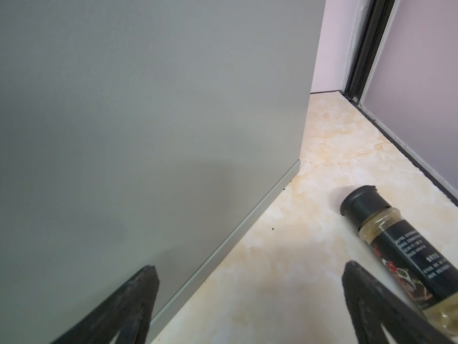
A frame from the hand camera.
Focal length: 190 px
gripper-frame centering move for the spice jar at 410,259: Right by 12 cm, down by 4 cm.
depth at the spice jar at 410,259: 15 cm.
